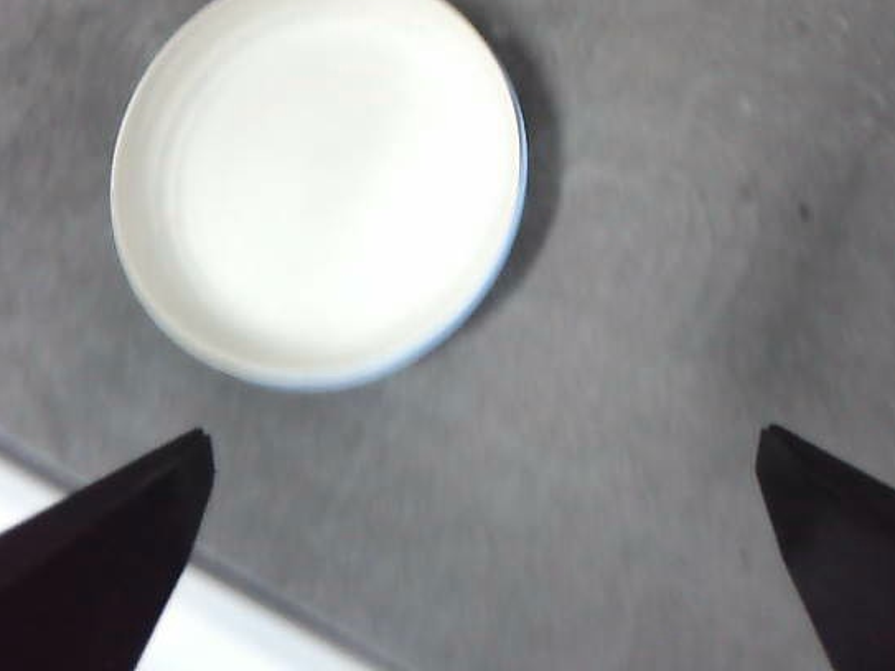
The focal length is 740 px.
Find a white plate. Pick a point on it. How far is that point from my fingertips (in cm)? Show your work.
Where the fingertips would meet: pixel (490, 451), depth ≈ 12.3 cm
White plate: pixel (318, 160), depth ≈ 37.5 cm
Forward = object depth − fingertip depth = 37.5 − 12.3 = 25.2 cm
Right of the fingertips ≈ -8.4 cm
Down from the fingertips ≈ -8.6 cm
Distance = √(forward² + right² + down²) = √(25.2² + (-8.4)² + (-8.6)²) = 27.9 cm
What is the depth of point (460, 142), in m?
0.349
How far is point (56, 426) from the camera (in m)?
0.395
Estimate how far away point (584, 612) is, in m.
0.309
